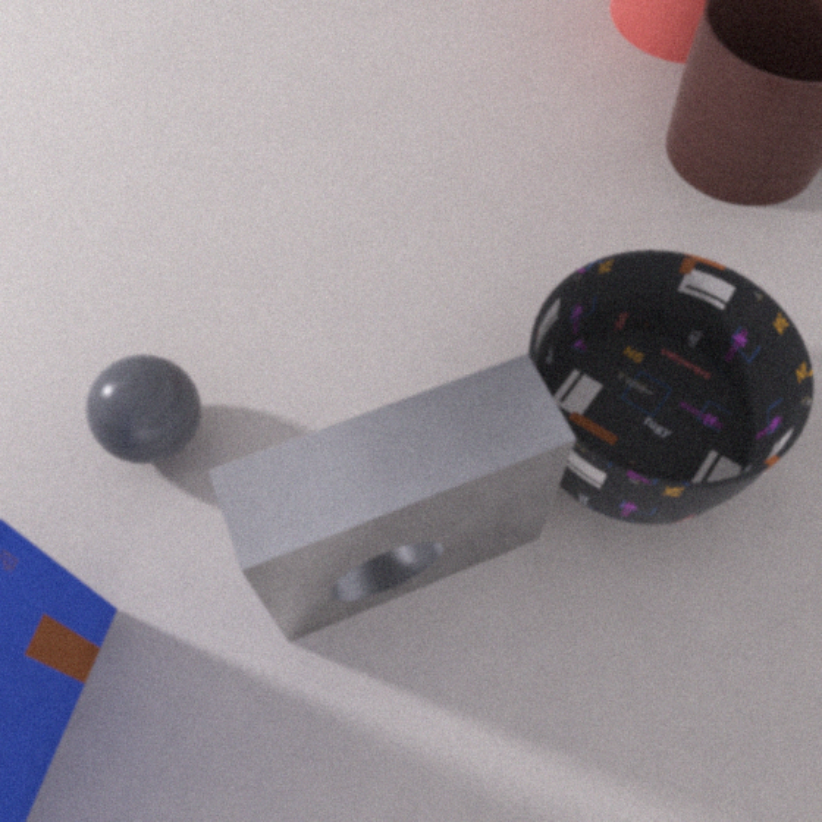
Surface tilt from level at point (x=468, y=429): 0 degrees
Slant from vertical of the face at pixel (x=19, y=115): 90 degrees
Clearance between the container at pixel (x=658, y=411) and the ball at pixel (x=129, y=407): 11.7 cm
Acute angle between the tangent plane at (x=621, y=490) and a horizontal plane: 86 degrees
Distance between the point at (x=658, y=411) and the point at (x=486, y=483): 11.7 cm
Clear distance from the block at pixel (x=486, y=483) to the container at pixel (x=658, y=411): 0.9 cm
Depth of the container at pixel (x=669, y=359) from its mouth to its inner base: 4.2 cm
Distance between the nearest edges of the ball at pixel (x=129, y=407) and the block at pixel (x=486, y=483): 4.8 cm
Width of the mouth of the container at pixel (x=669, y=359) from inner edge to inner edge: 8.9 cm
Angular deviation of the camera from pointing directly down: 28 degrees
